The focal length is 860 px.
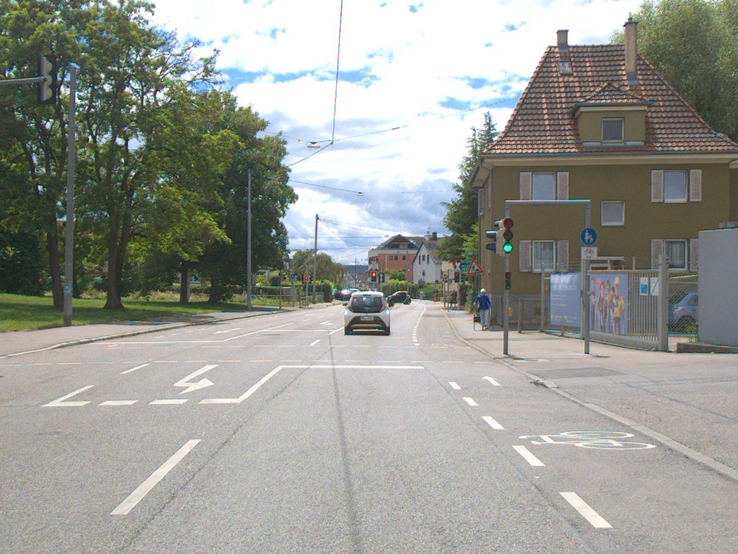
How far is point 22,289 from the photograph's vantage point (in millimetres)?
73182

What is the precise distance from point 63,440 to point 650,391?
858 cm

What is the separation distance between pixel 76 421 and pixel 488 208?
105 feet

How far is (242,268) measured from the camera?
220 feet

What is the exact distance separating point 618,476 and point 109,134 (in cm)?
4534

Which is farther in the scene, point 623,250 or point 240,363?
point 623,250

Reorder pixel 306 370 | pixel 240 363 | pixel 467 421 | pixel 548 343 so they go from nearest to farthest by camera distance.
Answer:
1. pixel 467 421
2. pixel 306 370
3. pixel 240 363
4. pixel 548 343

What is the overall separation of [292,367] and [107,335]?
16.8m

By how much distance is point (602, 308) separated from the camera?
25.8 m

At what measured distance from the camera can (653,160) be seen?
118ft

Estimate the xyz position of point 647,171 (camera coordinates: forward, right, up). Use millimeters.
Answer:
(36342, 11651, 4188)

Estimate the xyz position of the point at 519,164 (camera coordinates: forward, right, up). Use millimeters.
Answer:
(36323, 6295, 4507)

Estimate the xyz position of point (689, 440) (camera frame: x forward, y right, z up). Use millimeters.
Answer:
(9206, 3403, -1654)

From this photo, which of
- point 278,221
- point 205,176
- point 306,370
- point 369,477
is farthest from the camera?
point 278,221

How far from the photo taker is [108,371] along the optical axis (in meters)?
18.0

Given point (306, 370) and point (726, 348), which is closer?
point (306, 370)

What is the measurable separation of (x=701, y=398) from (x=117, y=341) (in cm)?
2211

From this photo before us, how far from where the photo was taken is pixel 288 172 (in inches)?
2896

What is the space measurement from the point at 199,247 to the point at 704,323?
38.8m

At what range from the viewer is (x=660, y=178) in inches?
1427

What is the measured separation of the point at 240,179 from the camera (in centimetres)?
6650

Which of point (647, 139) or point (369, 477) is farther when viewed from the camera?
point (647, 139)

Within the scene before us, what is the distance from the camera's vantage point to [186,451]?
27.8 feet
